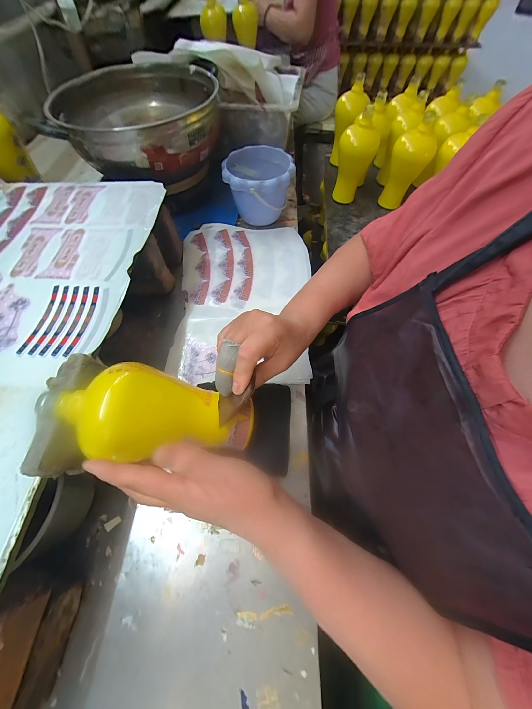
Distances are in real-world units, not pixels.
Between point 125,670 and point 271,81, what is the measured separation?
112.8cm

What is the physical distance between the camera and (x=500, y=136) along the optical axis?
17.5 cm

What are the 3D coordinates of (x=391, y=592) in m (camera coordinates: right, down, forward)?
(0.110, 0.210, 0.202)

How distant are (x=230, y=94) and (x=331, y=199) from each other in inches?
15.21

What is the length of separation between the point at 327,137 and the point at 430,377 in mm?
2438

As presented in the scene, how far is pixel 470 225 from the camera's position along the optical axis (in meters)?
0.186

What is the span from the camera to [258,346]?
0.223 metres

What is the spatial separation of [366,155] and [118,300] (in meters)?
0.772

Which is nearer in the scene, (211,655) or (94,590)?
(211,655)

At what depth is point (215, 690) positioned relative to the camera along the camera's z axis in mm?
250

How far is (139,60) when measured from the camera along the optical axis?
505 millimetres

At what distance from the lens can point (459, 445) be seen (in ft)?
0.531

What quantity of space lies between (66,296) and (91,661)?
0.446 metres

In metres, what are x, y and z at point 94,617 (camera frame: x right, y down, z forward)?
(-0.210, 0.322, 0.280)

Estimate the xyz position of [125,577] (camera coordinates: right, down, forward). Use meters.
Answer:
(-0.180, 0.287, 0.294)

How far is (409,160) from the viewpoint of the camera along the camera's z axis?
61.5 cm

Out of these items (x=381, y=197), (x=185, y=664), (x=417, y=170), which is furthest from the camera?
(x=381, y=197)

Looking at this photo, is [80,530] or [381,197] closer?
[80,530]

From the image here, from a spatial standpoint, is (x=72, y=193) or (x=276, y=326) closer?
(x=276, y=326)

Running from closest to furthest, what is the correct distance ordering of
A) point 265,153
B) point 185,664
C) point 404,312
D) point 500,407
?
point 500,407, point 404,312, point 185,664, point 265,153

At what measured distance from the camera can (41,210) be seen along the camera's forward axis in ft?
1.343

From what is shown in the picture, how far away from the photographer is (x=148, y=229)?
0.384 metres

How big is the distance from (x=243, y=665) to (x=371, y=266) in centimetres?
51.2
